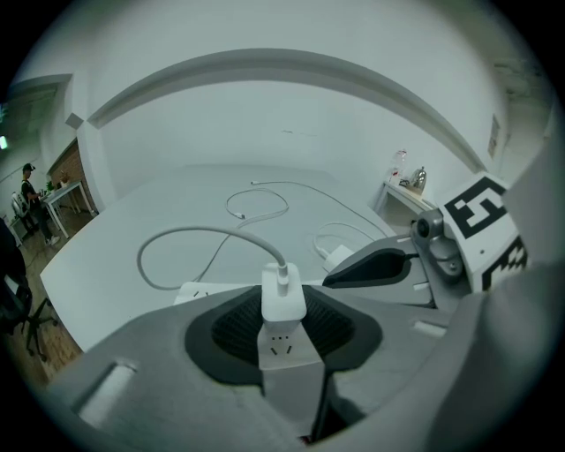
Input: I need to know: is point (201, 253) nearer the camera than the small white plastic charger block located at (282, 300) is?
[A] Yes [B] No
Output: [B]
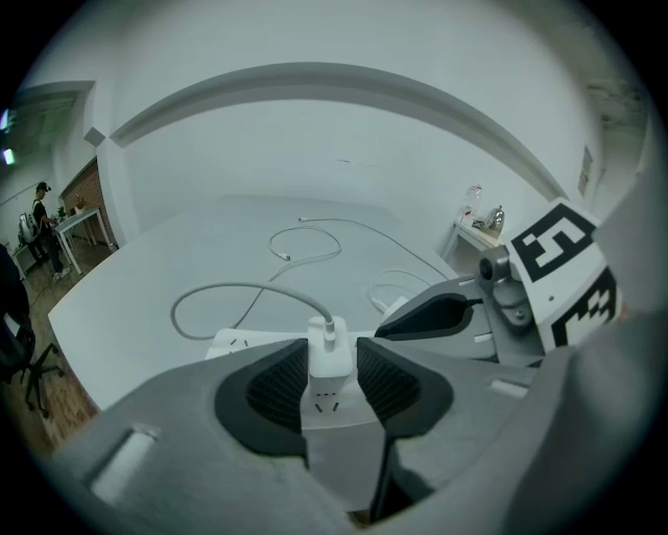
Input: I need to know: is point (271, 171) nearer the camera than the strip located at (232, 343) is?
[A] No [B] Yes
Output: [A]
